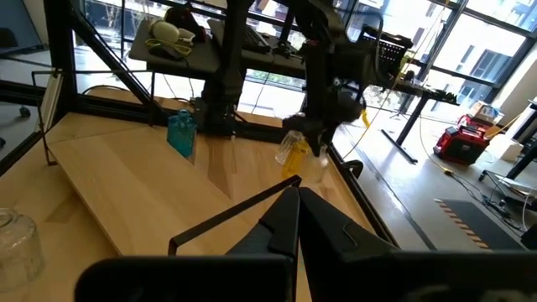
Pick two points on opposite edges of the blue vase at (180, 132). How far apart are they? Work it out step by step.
True size ≈ 6.2 cm
Endpoints: (167, 131), (195, 134)
Apparent size = √((195 − 167)² + (134 − 131)²) = 28 px
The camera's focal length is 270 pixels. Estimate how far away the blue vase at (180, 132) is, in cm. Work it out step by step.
Depth = focal length × true size / apparent size = 270 × 6.2 / 28 = 59.8 cm
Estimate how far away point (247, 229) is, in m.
0.46
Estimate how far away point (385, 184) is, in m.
2.58
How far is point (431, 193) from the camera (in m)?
2.67
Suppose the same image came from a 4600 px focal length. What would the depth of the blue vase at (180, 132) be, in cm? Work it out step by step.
Depth = focal length × true size / apparent size = 4600 × 6.2 / 28 = 1018.6 cm
